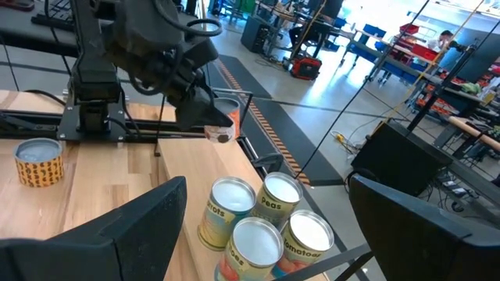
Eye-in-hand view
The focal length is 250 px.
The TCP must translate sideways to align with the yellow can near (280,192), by four centimetres to the right.
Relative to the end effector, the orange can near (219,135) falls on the left.
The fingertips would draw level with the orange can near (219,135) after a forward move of thirty-one centimetres.
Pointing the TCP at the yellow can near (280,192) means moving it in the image down.
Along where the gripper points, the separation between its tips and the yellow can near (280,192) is twenty-six centimetres.
